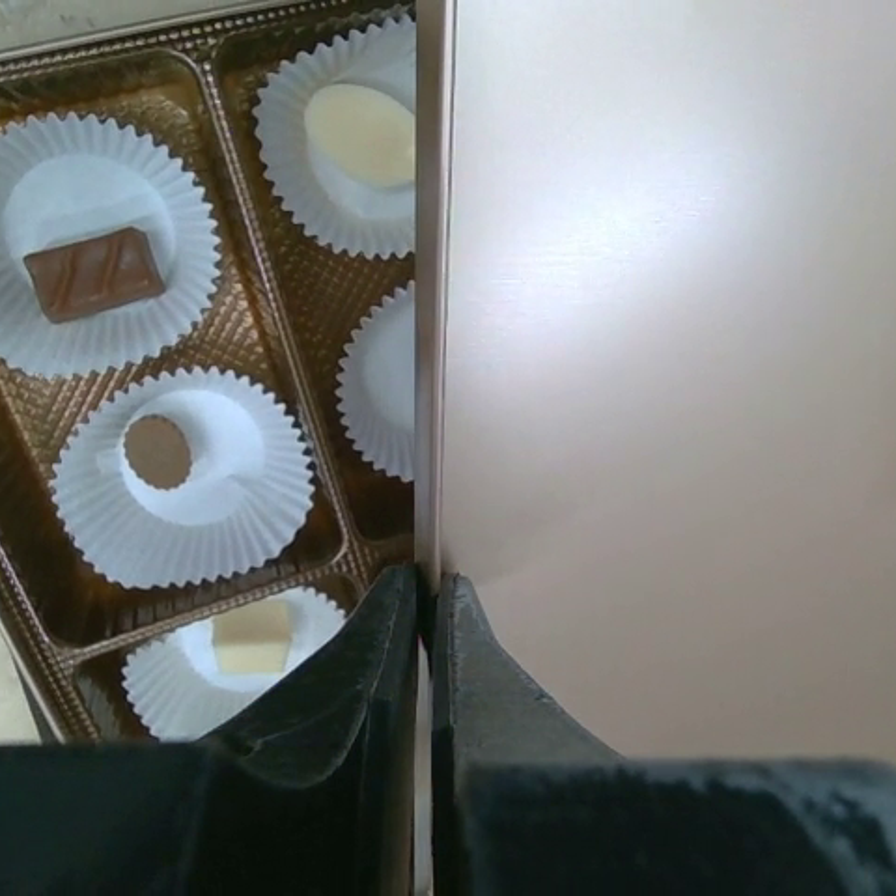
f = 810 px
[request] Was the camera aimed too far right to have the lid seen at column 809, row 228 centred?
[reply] no
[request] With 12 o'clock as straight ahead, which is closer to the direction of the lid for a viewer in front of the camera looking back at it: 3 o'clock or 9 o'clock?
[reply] 9 o'clock
